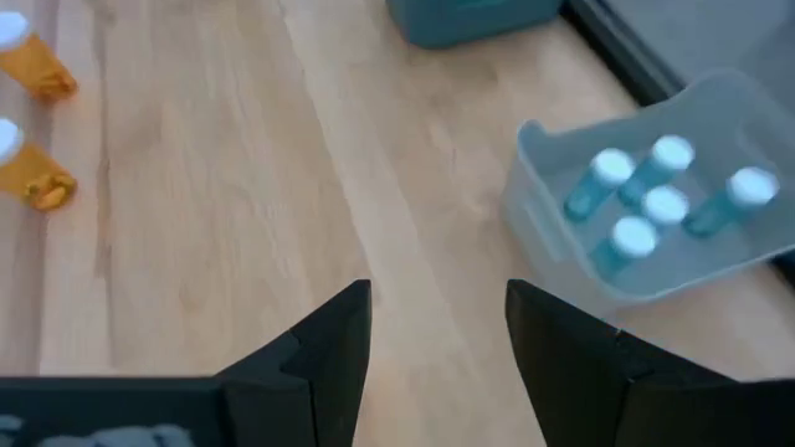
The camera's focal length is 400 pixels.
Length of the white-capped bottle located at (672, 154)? 6.6 cm
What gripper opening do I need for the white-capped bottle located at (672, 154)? 2.5 cm
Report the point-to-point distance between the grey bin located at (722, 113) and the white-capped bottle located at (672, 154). 7.6 cm
